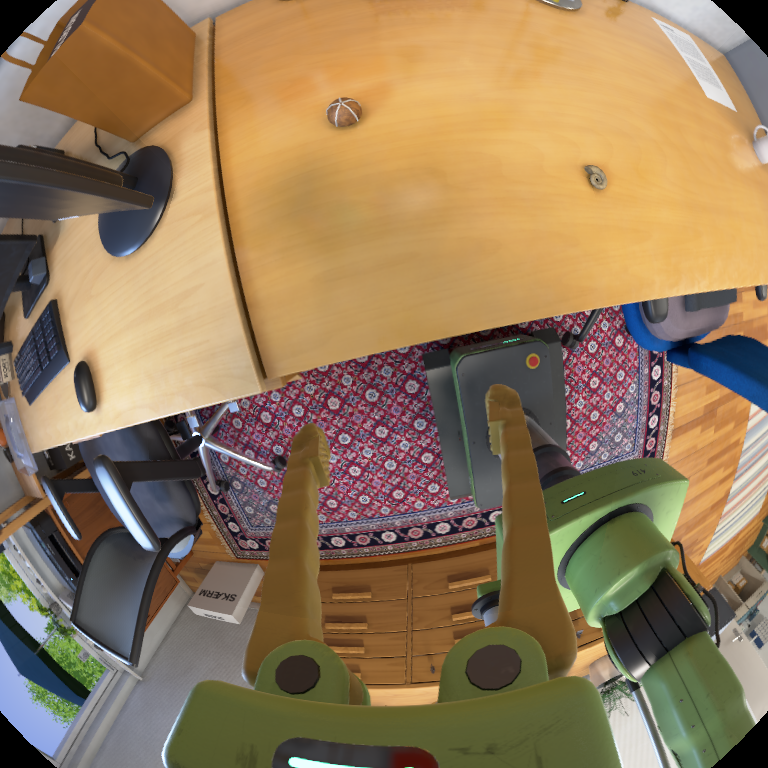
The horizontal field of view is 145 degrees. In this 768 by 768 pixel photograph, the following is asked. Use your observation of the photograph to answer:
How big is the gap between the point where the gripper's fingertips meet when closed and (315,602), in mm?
116

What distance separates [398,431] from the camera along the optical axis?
4.015ft

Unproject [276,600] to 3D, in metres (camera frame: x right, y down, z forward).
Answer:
(-0.026, 0.053, 0.058)

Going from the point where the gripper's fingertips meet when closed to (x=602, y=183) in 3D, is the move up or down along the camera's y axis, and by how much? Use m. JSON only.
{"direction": "up", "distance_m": 0.325}

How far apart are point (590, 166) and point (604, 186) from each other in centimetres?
3.7

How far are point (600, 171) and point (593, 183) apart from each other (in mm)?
29

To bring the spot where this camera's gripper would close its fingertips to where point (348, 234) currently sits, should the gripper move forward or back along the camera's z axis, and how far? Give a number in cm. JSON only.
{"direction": "forward", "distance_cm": 19.6}

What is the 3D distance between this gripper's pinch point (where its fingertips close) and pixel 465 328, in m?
0.26

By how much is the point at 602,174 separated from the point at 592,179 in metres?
0.03

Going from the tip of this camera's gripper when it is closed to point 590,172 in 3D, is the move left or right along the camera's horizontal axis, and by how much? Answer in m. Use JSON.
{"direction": "right", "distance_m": 0.298}

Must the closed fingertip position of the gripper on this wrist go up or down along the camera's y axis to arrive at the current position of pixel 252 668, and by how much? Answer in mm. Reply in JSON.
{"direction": "down", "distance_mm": 35}

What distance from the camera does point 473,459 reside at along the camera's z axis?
3.197 ft

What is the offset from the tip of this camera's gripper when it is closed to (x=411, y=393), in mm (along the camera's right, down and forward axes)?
(95, 14, 1007)

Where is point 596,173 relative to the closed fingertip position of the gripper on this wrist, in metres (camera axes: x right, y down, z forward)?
(0.308, -0.341, 0.129)

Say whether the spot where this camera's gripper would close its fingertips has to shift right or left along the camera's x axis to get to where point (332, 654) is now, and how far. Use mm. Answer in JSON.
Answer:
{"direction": "left", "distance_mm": 22}

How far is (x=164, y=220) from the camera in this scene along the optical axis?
0.35 meters

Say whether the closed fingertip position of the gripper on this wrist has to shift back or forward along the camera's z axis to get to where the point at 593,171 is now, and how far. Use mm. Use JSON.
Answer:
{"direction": "forward", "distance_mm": 126}

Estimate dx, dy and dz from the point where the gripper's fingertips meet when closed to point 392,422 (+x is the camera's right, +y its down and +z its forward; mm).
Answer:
(22, 132, 1044)

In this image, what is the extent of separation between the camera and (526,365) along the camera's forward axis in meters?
0.88

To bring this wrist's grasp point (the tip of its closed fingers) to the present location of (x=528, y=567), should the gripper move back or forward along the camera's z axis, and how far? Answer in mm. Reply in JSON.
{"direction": "back", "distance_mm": 119}
